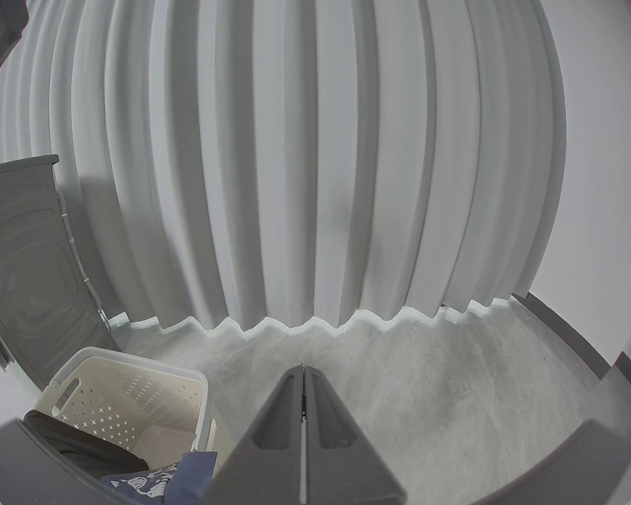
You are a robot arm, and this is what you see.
I'm trying to tell which is farther from the camera, the surface at <453, 322> or the surface at <154, 111>.

the surface at <453, 322>

The surface at <132, 326> — depth, in mm?

about 801mm

Could you estimate how far the surface at <243, 127> is from the camera, in mm?

about 582mm

What depth would a depth sensor at the camera report for the surface at <140, 401>, in mm?

about 362mm

